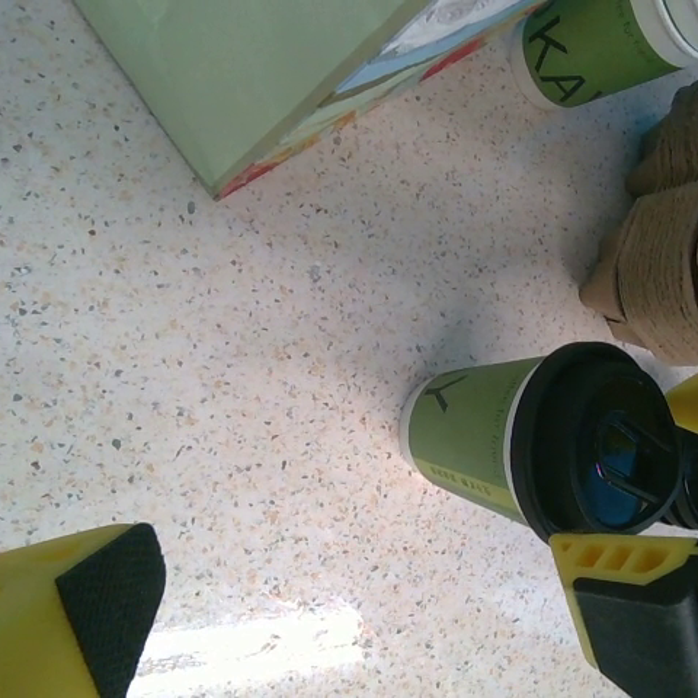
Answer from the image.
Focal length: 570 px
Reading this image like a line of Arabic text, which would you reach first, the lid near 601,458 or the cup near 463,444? the lid
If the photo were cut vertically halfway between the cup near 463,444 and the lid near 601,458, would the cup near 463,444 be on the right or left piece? left
